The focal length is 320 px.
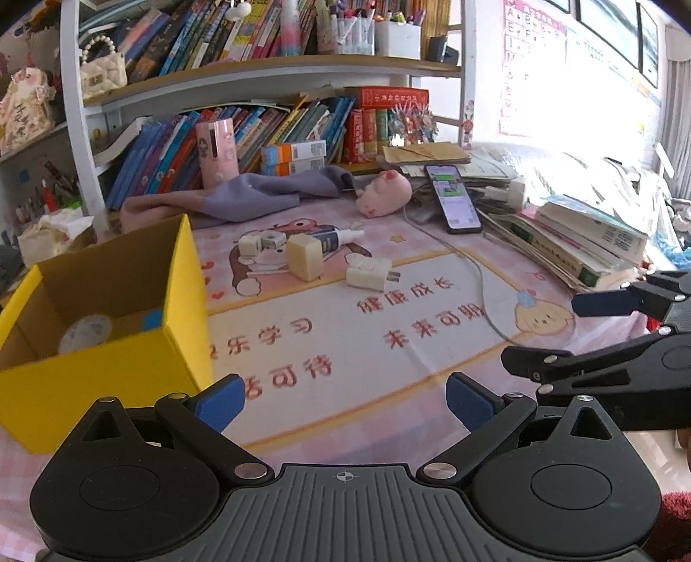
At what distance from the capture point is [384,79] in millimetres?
851

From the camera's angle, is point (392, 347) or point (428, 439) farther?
point (392, 347)

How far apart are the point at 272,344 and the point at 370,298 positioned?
134 millimetres

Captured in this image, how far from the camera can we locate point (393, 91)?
724 millimetres

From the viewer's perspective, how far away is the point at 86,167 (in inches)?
18.13

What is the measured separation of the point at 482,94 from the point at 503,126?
0.185 meters

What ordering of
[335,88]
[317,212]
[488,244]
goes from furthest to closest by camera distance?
[335,88] → [317,212] → [488,244]

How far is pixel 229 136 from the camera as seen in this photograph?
57.8 centimetres

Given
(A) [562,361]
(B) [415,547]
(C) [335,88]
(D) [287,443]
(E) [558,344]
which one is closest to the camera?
(B) [415,547]

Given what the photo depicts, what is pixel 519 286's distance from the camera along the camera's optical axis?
1.340 feet

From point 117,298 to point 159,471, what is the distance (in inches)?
15.35

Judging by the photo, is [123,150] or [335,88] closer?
[123,150]

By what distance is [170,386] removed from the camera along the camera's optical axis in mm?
202

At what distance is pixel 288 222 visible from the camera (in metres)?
0.581

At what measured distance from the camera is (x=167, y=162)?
0.608 meters

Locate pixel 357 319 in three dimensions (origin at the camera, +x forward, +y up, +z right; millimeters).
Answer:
(360, -23, 12)

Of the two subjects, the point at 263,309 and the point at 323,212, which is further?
the point at 323,212

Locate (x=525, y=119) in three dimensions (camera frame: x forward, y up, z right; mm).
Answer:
(1103, 788, 788)

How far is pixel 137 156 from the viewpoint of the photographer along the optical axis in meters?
0.570

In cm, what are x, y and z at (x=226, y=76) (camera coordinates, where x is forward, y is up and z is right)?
(56.7, 50.3, -27.5)

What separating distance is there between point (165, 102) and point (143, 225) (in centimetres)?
42.3

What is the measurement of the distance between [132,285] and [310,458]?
305mm

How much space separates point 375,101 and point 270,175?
348 mm
